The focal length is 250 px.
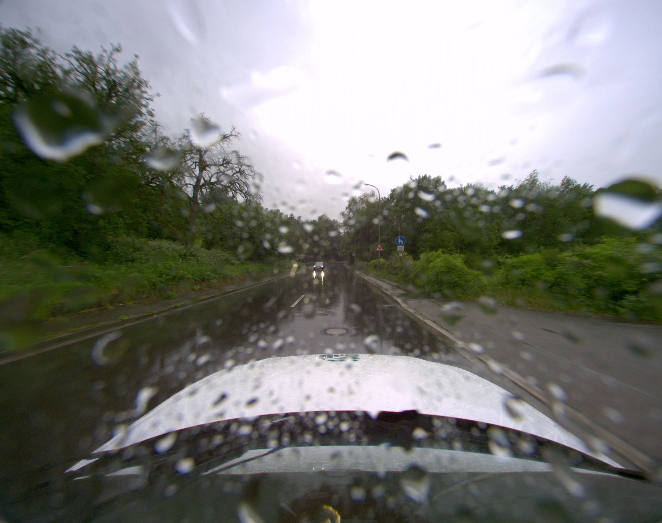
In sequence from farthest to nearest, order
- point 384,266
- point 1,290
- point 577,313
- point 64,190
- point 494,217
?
point 494,217 → point 384,266 → point 64,190 → point 577,313 → point 1,290

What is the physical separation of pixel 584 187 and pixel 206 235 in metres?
54.9

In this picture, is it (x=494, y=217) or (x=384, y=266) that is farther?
(x=494, y=217)

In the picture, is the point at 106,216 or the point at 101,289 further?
the point at 106,216

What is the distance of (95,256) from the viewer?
33.7 ft

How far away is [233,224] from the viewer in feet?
77.8

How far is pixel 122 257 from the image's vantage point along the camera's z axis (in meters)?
10.5

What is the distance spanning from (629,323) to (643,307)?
5.05 feet

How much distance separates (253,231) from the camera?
24.9 m

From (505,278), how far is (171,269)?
45.1 ft

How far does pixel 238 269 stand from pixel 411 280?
1245cm

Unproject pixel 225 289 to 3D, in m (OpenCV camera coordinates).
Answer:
(-5.74, 1.51, 12.96)

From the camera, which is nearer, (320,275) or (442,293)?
(442,293)

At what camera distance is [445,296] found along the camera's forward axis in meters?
9.15

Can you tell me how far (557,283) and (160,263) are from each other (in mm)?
15279

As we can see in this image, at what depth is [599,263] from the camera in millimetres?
7742

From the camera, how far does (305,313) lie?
7.35 metres

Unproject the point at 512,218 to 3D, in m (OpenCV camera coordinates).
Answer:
(24.73, -5.70, 34.63)

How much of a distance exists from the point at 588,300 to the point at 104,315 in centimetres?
1374

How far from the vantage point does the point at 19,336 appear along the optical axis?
16.0 ft

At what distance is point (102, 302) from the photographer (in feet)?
24.4

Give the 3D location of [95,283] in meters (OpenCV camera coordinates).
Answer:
(-7.45, 0.73, 7.69)

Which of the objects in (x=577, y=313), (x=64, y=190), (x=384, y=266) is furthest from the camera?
(x=384, y=266)
